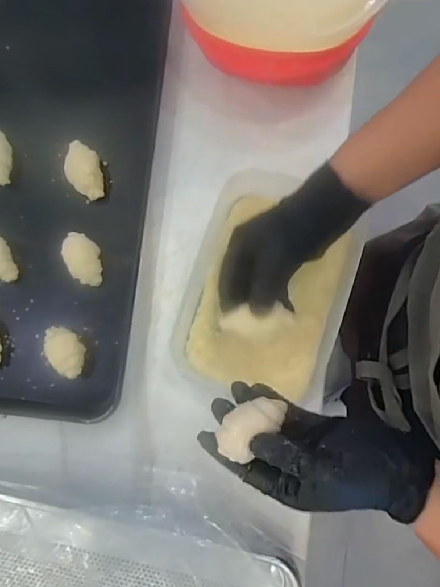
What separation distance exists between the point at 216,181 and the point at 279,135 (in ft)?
0.306

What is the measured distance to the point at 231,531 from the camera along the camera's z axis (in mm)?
411

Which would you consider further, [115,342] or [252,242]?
[115,342]

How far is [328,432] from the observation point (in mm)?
356

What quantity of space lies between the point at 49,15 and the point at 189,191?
28.2 centimetres

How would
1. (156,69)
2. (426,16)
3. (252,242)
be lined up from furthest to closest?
(426,16) → (156,69) → (252,242)

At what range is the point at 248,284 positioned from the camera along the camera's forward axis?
41.5cm

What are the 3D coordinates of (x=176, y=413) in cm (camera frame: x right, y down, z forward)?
(-4.8, 13.1, 48.9)

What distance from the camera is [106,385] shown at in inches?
19.24

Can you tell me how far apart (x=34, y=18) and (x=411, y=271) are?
20.92 inches

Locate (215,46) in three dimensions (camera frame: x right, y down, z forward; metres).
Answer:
(-0.004, -0.246, 0.446)

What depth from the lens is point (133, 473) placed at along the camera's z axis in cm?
45.9

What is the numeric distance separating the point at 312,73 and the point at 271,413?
0.340 metres

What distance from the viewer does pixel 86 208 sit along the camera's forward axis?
1.720ft

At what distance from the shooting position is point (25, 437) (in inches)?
19.95

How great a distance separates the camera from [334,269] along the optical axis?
478mm

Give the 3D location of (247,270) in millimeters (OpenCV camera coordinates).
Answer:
(25, -21, 412)

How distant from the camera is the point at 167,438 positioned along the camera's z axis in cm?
48.5

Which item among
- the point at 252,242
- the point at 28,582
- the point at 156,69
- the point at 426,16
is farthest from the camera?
the point at 426,16

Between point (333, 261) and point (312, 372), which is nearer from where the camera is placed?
point (312, 372)

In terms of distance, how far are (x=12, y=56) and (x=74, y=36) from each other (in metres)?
0.081

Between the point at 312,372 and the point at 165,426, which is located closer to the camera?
the point at 312,372

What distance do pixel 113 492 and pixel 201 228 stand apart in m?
0.293
